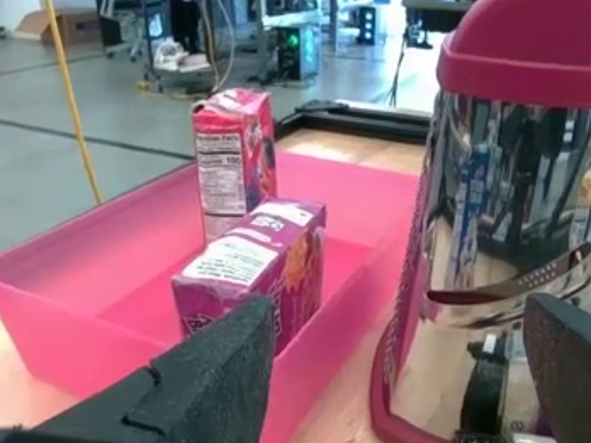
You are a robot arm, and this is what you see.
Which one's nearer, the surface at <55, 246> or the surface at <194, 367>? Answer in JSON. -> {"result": "surface at <194, 367>"}
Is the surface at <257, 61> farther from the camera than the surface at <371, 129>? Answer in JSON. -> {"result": true}
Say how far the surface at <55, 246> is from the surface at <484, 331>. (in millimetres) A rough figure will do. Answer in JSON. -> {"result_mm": 260}
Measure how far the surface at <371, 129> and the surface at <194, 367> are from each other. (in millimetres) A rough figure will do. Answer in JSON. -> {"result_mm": 683}
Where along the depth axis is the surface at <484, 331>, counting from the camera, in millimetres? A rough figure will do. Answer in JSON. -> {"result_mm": 236}
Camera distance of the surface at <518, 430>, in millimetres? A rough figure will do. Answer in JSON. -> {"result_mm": 246}
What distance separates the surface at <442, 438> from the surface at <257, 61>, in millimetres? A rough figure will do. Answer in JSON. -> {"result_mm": 4507}
